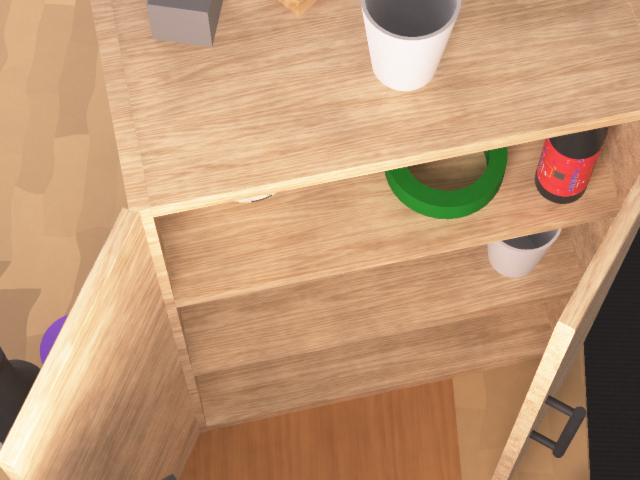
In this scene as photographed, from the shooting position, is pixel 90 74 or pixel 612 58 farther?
pixel 90 74

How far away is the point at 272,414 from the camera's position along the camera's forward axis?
152.6 cm

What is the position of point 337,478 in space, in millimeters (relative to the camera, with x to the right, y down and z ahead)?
(19, 257, 1504)

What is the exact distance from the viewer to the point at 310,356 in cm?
154.5

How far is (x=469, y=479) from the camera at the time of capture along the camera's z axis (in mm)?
1505

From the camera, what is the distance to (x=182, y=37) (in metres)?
1.07

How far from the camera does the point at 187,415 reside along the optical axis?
142.6 cm

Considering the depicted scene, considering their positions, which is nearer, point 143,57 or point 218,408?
point 143,57

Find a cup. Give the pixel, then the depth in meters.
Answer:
(403, 53), 1.000 meters

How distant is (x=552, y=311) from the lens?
5.049ft

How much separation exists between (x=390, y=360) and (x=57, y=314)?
383 mm

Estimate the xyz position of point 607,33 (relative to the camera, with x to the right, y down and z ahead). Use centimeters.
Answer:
(22.4, -16.1, 108.4)

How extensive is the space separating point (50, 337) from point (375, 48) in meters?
0.70

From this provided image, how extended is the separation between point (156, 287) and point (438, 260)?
362mm

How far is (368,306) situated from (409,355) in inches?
7.39

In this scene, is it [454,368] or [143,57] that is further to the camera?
[454,368]

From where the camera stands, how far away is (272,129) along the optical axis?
1048 mm

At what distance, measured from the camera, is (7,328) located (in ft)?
5.18
